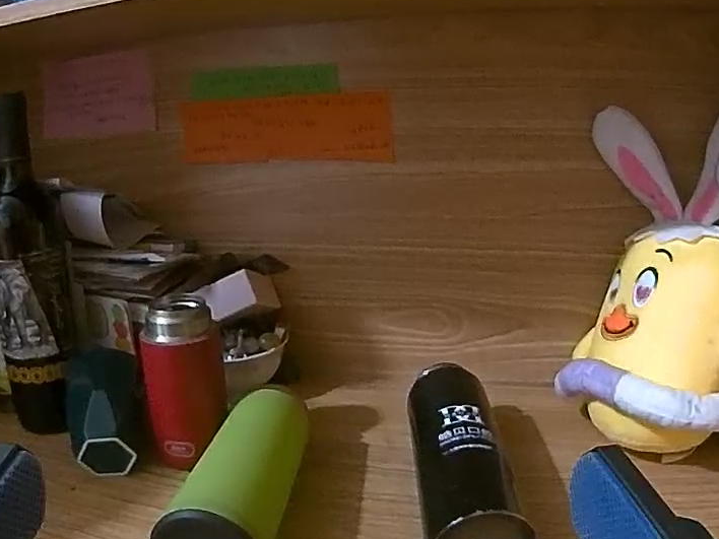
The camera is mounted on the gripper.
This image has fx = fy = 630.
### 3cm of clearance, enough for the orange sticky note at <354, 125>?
No

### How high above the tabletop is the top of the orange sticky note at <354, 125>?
Approx. 26.4cm

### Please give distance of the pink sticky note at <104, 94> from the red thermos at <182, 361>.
Approx. 33.6cm

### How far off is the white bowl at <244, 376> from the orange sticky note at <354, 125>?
Approx. 24.7cm

